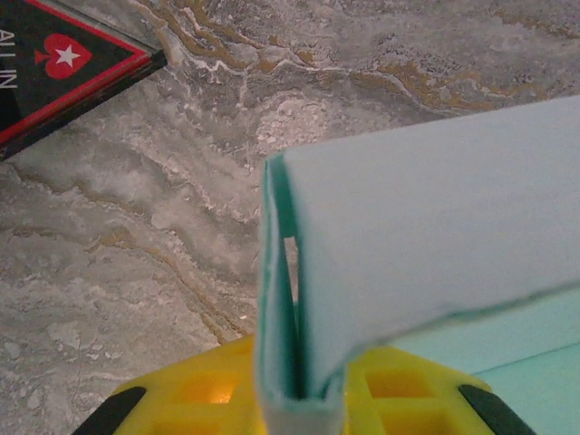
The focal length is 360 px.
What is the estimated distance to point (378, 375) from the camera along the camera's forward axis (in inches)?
2.77

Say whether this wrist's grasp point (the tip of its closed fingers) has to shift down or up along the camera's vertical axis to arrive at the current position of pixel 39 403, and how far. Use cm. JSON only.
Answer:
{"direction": "down", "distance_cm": 2.3}

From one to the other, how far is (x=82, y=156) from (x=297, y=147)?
72 mm

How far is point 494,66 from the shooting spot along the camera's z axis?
14.0 centimetres

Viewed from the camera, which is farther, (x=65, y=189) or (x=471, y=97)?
(x=471, y=97)

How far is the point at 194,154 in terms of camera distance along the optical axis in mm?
122

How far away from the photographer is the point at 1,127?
10.9 cm

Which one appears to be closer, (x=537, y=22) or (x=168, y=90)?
(x=168, y=90)

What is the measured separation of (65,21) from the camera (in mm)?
114

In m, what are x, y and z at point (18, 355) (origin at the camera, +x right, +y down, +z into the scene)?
(-0.086, 0.043, 0.110)

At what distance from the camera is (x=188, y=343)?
0.382 feet

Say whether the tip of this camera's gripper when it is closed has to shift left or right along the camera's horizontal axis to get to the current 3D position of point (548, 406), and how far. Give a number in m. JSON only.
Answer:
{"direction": "right", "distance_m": 0.087}

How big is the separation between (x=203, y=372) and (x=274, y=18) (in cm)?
12.1

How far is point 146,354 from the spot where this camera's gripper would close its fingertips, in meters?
0.055

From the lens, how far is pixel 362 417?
5.5 cm

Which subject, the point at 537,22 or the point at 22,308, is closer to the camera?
the point at 22,308

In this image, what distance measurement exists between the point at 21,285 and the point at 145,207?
0.045m

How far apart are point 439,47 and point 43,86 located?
14.1 centimetres

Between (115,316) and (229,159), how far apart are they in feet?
0.210

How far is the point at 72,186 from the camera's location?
0.383 ft

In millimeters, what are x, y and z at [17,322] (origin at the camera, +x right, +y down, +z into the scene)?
(-87, 33, 111)

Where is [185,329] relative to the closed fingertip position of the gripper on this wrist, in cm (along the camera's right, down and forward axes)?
(-3.7, 0.2, 2.4)

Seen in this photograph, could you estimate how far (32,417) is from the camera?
0.109 metres

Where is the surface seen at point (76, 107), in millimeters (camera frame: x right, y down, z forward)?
(-71, -36, 115)

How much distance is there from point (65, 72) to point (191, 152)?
0.046 m
